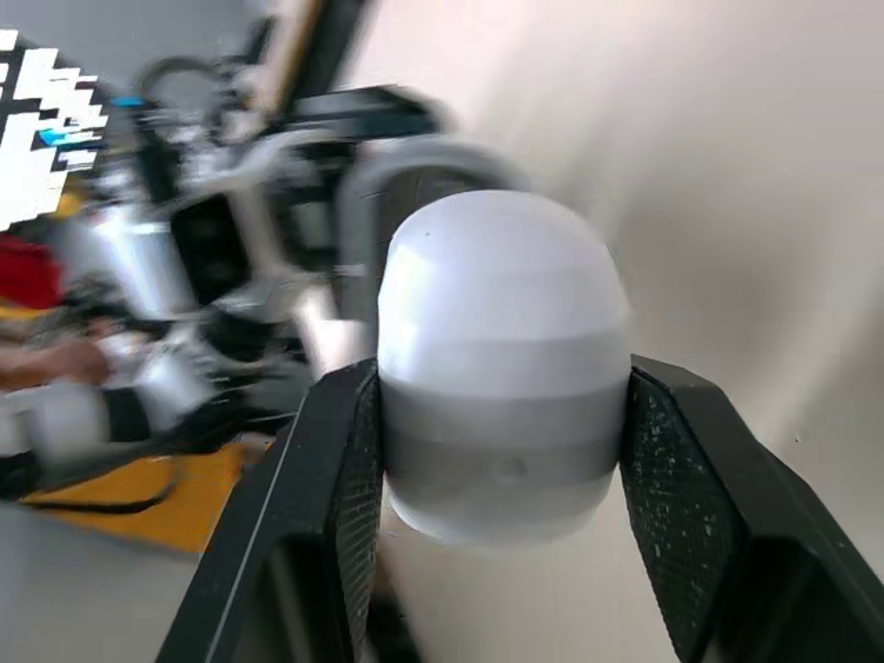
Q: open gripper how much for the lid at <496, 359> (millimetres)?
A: approximately 40mm
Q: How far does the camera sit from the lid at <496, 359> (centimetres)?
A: approximately 7.7cm
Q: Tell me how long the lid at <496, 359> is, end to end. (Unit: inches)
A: approximately 2.3in
